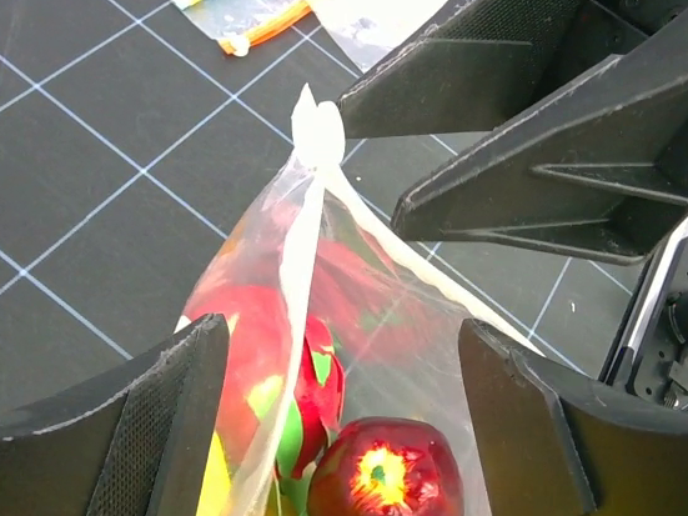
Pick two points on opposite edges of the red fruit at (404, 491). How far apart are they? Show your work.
Physical size ~ 6.5 cm
Edges: (309, 491), (462, 491)
Size in the image = 462 - 309 = 153 px
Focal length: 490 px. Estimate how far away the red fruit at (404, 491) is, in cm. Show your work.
Distance from the camera = focal length * physical size / size in the image = 490 * 6.5 / 153 = 20.8 cm
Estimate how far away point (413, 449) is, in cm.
20.6
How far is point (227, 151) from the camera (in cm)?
39.9
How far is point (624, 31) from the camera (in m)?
0.14
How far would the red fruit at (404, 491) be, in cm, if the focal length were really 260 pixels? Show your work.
Distance from the camera = focal length * physical size / size in the image = 260 * 6.5 / 153 = 11.0 cm
